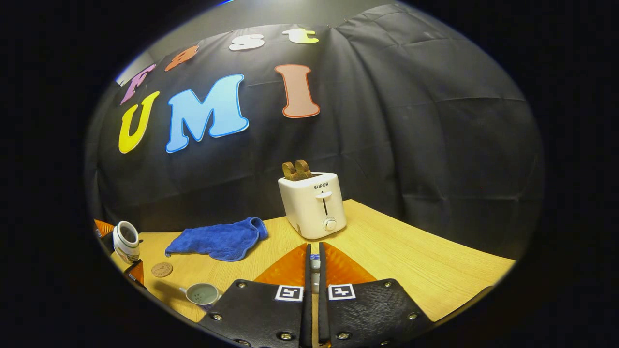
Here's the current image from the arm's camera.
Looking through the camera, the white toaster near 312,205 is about 31.3 centimetres away.
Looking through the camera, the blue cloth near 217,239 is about 33.9 centimetres away.
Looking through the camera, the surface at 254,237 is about 35.1 centimetres away.
